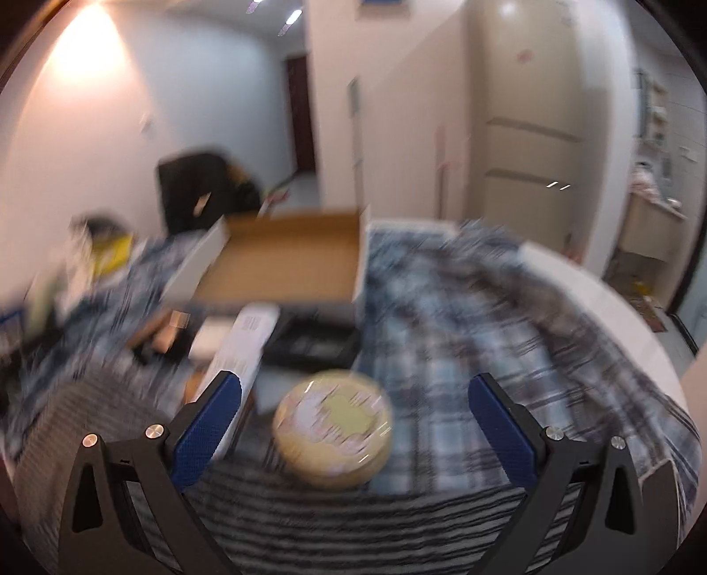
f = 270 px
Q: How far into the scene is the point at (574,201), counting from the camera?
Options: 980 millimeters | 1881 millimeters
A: 980 millimeters
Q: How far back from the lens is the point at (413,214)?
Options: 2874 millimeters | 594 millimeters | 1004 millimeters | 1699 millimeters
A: 1699 millimeters
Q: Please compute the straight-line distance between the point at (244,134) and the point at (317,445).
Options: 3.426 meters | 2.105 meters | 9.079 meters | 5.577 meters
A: 3.426 meters
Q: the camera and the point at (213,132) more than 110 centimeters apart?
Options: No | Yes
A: Yes
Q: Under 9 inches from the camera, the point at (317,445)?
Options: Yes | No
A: Yes
